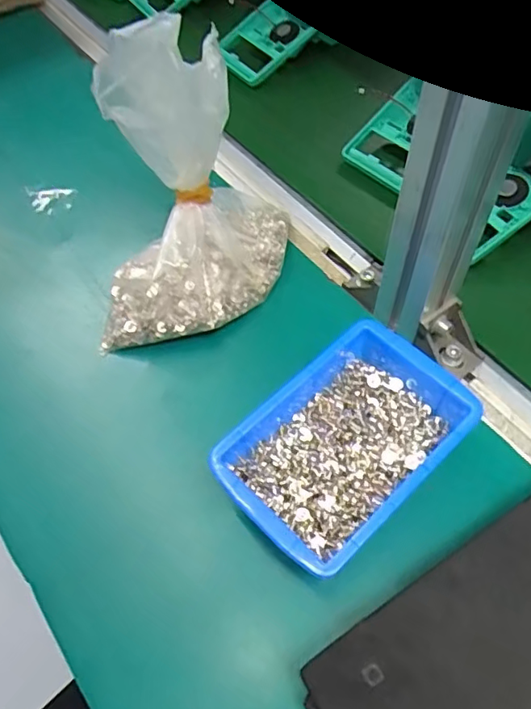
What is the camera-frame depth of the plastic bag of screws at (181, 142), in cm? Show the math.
Edge pixels: (177, 12), (189, 336)
True span across the view: about 22.6 cm
Span in pixels = sqrt((189 - 177)^2 + (336 - 12)^2) = 324 px
Focal length: about 560 px
Depth = focal length * true span / span in pixels = 560 * 22.6 / 324 = 39.1 cm
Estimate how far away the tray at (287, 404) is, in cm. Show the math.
Edge pixels: (427, 357), (257, 528)
True span across the view: about 15.5 cm
Span in pixels = sqrt((427 - 257)^2 + (528 - 357)^2) = 241 px
Depth = focal length * true span / span in pixels = 560 * 15.5 / 241 = 36.0 cm
